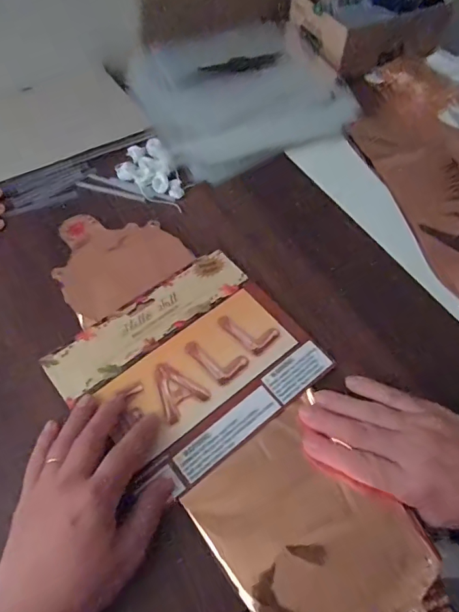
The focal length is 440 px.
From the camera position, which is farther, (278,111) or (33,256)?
(278,111)

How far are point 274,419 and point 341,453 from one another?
5.6cm

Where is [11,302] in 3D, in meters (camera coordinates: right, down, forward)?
(-0.199, -0.003, 0.405)

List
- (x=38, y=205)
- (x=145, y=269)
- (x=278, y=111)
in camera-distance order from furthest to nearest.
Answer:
(x=278, y=111) → (x=38, y=205) → (x=145, y=269)

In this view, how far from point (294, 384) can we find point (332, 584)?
0.462ft

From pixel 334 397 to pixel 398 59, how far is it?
49.7cm

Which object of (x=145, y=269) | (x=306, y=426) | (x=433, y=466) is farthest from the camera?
(x=145, y=269)

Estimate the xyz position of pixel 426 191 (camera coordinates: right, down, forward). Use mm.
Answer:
(224, -130, 504)

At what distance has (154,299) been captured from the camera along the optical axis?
408mm

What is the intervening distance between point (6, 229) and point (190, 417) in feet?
0.905

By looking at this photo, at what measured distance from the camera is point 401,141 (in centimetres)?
53.7

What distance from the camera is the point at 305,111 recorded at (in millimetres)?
559

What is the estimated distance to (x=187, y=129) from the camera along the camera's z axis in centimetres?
53.4

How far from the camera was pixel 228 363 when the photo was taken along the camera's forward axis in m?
0.376

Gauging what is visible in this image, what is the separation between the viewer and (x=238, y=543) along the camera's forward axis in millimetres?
312

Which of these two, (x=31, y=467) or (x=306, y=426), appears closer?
(x=31, y=467)

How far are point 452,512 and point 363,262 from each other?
0.232 meters

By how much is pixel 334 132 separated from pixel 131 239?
11.31 inches

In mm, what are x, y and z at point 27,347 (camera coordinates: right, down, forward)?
(-174, 36, 384)

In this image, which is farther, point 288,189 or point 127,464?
point 288,189

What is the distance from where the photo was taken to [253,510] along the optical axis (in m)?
0.323

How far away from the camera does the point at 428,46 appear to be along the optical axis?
597mm

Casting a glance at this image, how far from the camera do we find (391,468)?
310 mm
